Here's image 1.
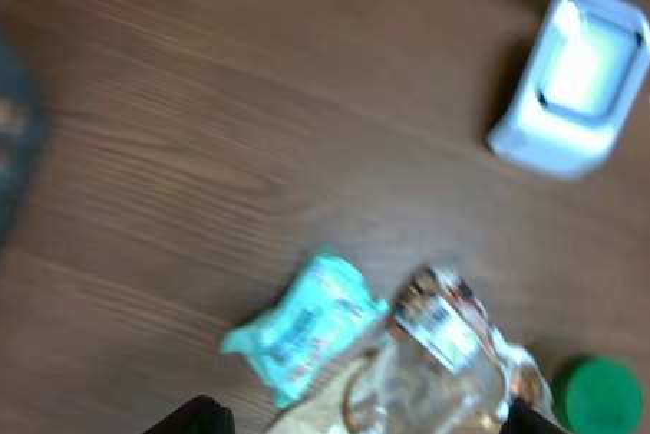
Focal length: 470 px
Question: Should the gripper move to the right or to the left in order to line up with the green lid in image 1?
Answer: Right

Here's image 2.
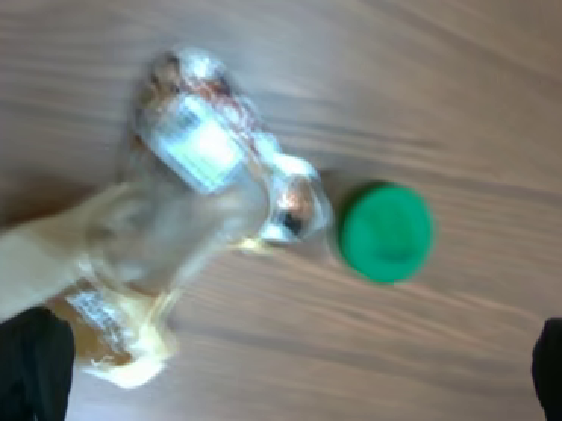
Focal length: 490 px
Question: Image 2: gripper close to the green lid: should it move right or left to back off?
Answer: Left

